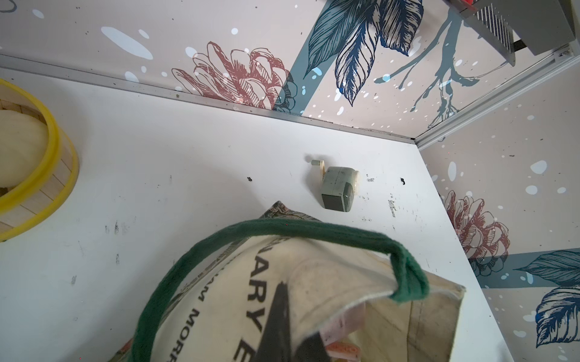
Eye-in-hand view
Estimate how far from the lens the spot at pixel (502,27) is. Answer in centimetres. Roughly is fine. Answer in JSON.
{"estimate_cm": 29}
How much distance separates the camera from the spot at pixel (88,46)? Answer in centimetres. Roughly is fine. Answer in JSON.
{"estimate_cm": 31}
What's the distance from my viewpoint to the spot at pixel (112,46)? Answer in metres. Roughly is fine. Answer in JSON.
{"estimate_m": 0.32}
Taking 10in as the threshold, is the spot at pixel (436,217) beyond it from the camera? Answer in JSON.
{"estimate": true}
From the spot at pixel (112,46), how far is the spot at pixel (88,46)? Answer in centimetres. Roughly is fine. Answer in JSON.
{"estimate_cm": 3}
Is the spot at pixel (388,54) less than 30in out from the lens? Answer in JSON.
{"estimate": true}
